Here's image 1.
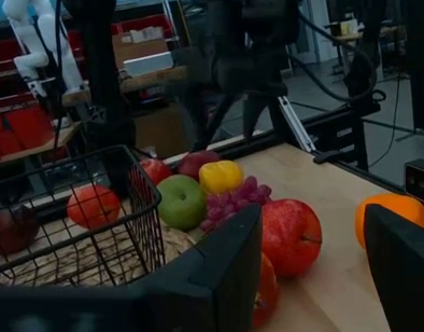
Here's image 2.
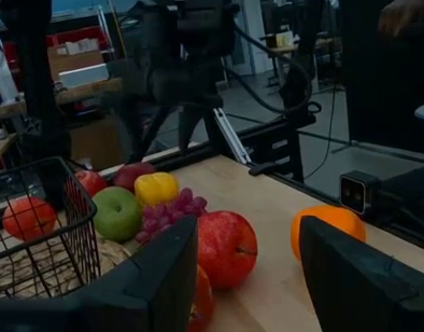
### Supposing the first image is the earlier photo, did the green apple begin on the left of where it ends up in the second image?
No

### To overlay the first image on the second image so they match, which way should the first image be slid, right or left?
Left

